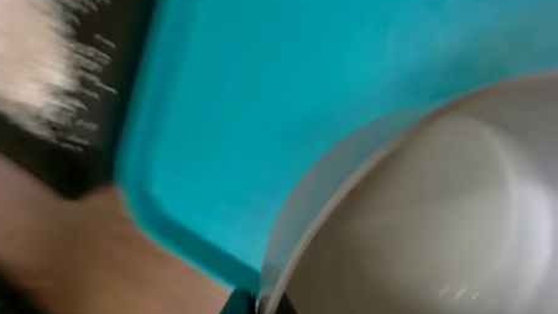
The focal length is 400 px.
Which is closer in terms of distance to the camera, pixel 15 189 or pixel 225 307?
pixel 225 307

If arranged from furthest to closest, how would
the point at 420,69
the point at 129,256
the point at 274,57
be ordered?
1. the point at 129,256
2. the point at 274,57
3. the point at 420,69

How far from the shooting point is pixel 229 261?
0.885 ft

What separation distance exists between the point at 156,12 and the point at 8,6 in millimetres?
163

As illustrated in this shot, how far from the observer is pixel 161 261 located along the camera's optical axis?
0.986 feet

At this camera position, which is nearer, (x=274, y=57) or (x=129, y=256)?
(x=274, y=57)

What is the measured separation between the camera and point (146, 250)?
0.30 m

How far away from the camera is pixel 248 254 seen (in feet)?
0.88

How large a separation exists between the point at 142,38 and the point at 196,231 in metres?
0.14

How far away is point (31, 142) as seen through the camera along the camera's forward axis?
0.33 metres

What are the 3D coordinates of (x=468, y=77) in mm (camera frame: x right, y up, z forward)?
(95, 40, 207)

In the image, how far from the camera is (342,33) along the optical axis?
22.7 centimetres

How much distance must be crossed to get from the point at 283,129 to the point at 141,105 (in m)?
0.10

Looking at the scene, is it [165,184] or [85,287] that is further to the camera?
[85,287]

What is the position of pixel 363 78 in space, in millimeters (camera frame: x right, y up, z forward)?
(46, 43, 226)

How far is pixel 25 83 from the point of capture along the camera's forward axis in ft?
1.06

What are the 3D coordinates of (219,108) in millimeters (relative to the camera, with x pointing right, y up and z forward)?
(-39, 32, 261)

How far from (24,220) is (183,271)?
17.8cm

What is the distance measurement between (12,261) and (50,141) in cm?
14.0

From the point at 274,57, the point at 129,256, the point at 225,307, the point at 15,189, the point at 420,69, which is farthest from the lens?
the point at 15,189

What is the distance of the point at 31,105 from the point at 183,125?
15.3 centimetres

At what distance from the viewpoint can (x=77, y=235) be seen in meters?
0.33

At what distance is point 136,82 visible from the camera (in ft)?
0.87
